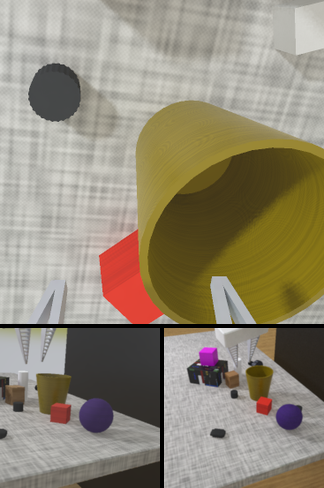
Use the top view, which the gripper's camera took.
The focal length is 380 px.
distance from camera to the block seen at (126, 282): 207 mm
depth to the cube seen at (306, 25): 182 mm
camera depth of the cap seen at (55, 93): 170 mm
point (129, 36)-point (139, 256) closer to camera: Point (139, 256)
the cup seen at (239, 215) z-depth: 203 mm
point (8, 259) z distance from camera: 225 mm
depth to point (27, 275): 233 mm
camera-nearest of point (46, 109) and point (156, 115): Point (46, 109)
